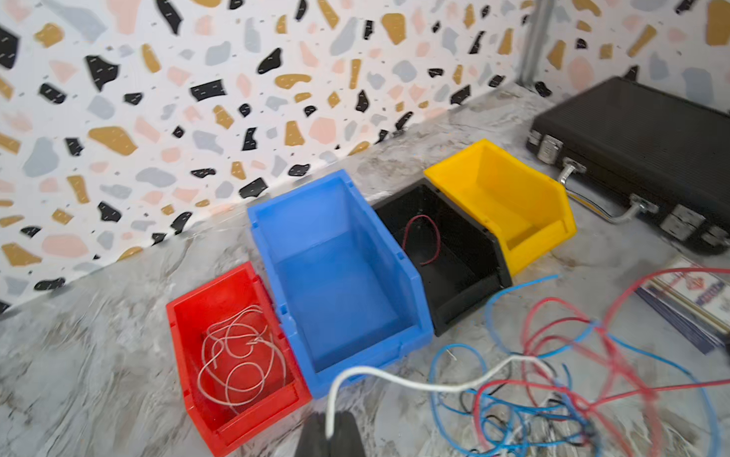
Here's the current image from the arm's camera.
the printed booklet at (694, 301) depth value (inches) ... 16.2
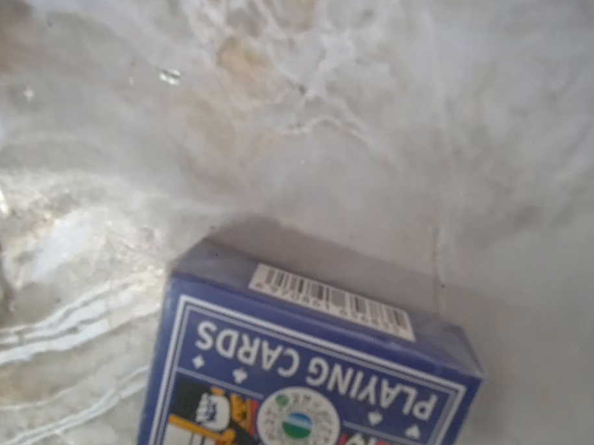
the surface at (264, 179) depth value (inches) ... 3.5
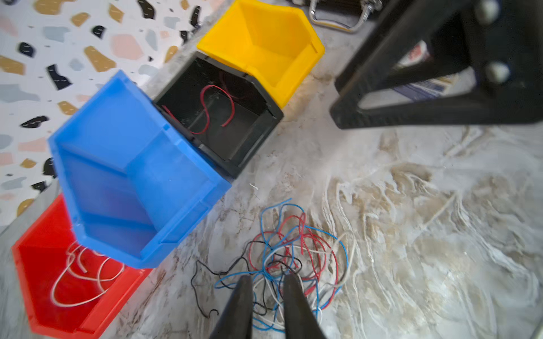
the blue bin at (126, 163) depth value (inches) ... 14.5
